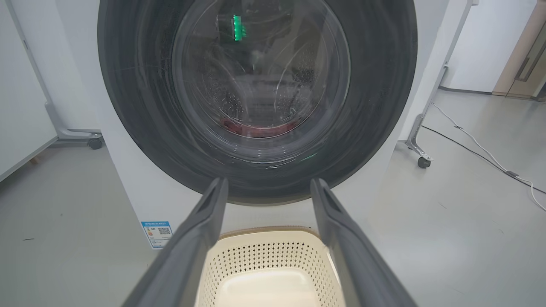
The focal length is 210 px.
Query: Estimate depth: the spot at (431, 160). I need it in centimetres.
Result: 100.6
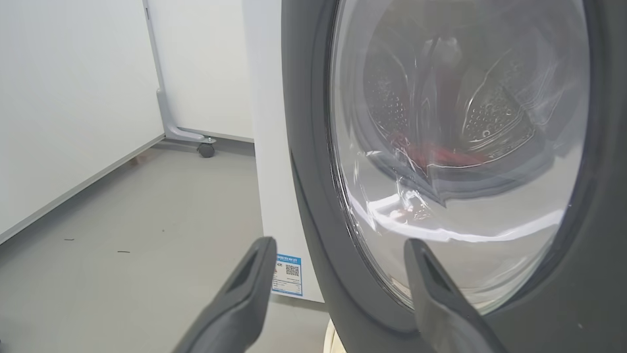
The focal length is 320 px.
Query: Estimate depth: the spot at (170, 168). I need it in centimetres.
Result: 109.8
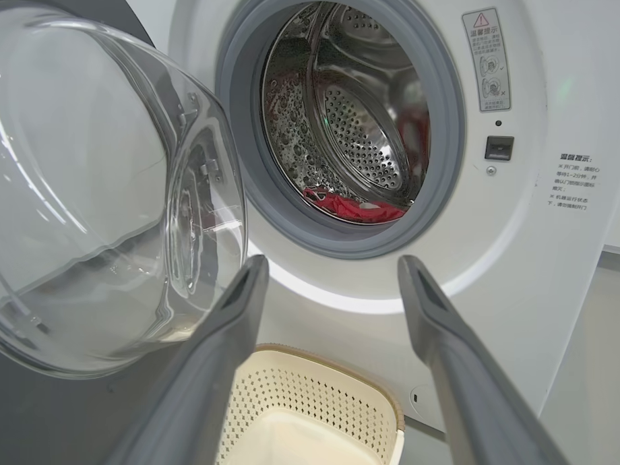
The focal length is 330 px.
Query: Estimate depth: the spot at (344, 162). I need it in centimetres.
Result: 76.8
